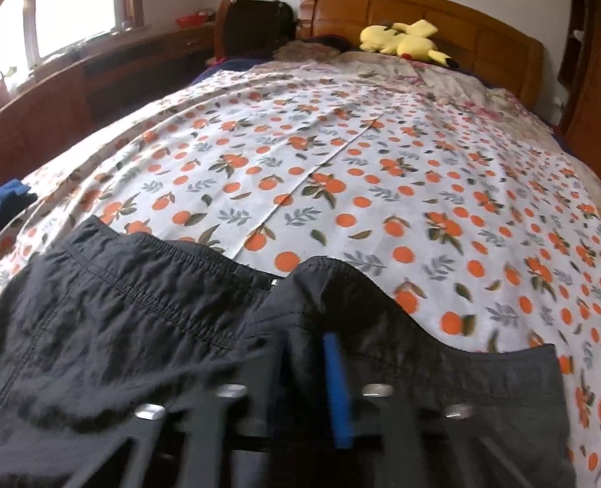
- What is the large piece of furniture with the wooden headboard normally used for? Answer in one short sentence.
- It is normally used for sleeping and resting.
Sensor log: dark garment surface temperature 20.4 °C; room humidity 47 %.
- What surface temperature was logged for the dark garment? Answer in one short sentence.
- The logged surface temperature of the dark garment is 20.4 °C.
- Can you estimate how far point (x=266, y=281) is from the spot near (x=130, y=324) (centimetres)? No need to be exact. Write numbers in words.
- ten centimetres
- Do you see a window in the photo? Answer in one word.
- Yes
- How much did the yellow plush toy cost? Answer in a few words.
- I can't tell from the photo.
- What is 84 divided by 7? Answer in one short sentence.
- 84 divided by 7 is 12.
